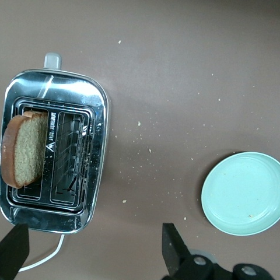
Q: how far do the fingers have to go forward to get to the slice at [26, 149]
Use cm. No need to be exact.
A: About 15 cm
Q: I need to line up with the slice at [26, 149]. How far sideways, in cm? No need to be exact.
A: Left: 11 cm
